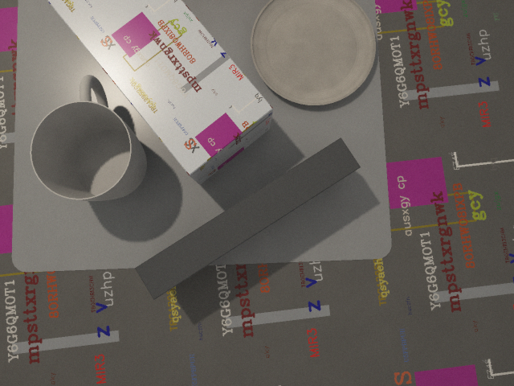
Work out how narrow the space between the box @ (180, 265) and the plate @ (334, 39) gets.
49 mm.
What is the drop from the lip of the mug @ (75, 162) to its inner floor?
71 mm.
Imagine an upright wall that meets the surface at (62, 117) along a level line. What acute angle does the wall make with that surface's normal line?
88°.
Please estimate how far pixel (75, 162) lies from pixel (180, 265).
169 mm.
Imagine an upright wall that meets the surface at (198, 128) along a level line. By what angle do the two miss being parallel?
90°.
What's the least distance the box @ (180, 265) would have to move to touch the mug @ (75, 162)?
68 mm.
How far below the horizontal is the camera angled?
84°.
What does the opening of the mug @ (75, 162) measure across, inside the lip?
86 mm.
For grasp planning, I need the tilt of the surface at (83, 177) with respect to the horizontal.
1°.
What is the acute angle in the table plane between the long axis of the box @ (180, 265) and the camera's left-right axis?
33°.
